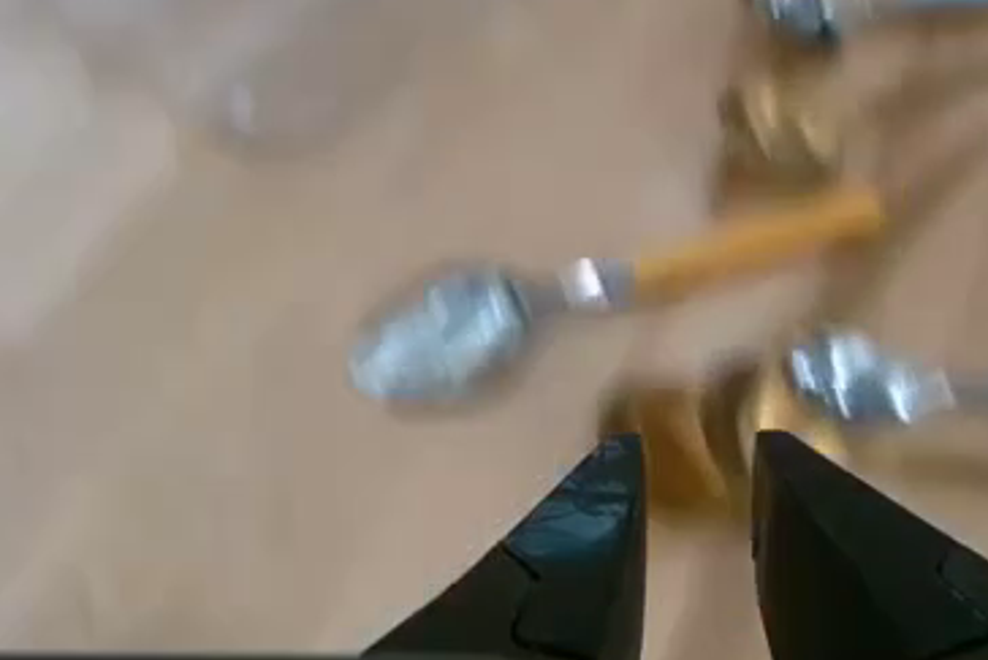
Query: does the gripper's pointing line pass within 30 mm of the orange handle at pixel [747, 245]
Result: No.
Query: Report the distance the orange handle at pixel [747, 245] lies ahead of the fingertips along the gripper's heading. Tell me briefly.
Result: About 198 mm along the axis.
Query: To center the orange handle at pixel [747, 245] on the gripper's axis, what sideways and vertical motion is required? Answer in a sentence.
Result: Shift 39 mm to the right and 24 mm down.
